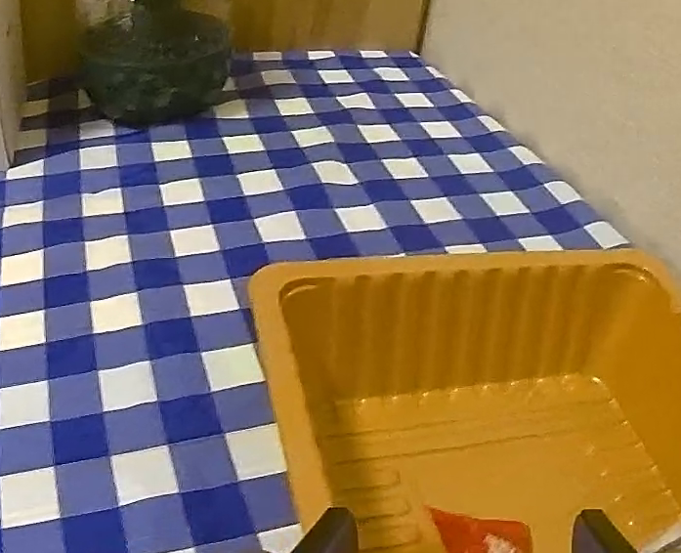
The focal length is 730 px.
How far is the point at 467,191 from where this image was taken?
1.708ft

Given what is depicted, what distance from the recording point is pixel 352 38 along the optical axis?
705 mm

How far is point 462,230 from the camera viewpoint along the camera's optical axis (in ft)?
1.578

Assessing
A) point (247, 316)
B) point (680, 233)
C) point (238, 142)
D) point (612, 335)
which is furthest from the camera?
point (238, 142)

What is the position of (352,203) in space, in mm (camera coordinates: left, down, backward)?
(-7, -49, -492)

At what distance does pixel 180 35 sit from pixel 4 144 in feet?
0.490

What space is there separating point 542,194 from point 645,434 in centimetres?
23.4

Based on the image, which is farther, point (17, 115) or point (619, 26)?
point (17, 115)

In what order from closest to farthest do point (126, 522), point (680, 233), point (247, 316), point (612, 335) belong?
1. point (126, 522)
2. point (612, 335)
3. point (247, 316)
4. point (680, 233)

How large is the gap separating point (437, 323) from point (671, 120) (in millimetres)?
235

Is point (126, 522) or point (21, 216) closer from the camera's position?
point (126, 522)

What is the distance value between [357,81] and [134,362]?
0.382m

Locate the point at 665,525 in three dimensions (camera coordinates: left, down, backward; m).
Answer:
(-0.150, 0.116, -0.302)

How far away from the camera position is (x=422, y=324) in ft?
1.128

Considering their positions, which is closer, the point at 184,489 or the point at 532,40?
the point at 184,489

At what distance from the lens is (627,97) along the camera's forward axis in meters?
0.478

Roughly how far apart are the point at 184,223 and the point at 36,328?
0.403 ft

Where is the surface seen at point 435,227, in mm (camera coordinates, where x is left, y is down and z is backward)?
(-62, -33, -480)

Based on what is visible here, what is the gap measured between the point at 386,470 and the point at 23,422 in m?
0.176

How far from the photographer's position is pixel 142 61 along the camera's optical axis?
0.508 m

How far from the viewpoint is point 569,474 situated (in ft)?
1.069

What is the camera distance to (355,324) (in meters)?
0.335

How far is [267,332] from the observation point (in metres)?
0.291
